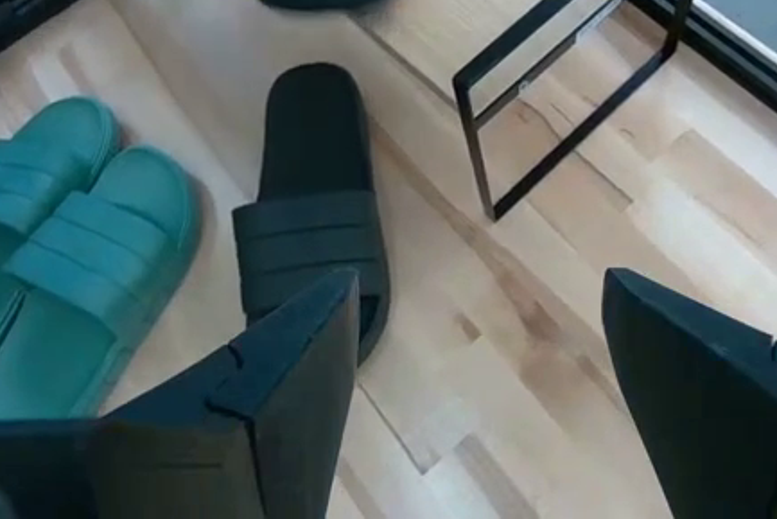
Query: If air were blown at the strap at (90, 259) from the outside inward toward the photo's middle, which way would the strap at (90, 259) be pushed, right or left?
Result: right
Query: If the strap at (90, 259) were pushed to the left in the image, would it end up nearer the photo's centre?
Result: no
